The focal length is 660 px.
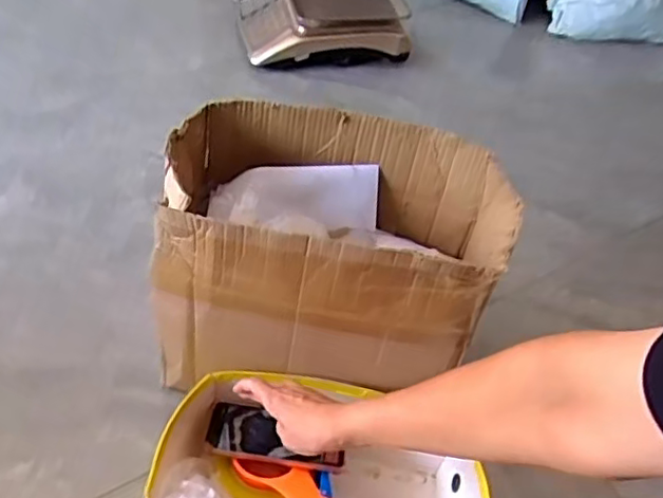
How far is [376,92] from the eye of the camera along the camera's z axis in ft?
4.752

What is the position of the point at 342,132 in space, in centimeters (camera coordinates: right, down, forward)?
(0.8, -13.0, 78.3)

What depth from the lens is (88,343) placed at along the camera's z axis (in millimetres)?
842

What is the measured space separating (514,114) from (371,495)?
2.942 ft

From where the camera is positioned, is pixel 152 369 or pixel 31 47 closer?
pixel 152 369

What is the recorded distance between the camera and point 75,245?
0.995m

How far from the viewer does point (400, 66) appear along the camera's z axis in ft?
5.055

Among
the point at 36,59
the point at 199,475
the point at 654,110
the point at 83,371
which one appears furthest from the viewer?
the point at 654,110

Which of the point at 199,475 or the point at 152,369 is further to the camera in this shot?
the point at 152,369

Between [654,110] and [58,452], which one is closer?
[58,452]

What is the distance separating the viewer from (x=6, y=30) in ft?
4.396

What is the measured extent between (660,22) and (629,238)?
677 mm

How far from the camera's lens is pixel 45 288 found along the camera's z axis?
0.866 meters

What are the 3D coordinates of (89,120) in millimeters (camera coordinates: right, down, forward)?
(-455, -241, 1211)

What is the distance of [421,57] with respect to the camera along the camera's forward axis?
1.682 meters

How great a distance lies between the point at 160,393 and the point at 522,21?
1316 mm

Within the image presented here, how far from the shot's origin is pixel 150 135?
1.221 m

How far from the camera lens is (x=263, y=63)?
55.18 inches

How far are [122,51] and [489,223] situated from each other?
0.862 meters

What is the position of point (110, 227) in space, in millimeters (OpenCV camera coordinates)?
(-364, -35, 1049)

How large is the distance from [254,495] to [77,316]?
1.172 feet

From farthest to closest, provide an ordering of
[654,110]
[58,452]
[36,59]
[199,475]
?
[654,110]
[36,59]
[58,452]
[199,475]

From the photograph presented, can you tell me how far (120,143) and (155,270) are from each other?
1.893ft
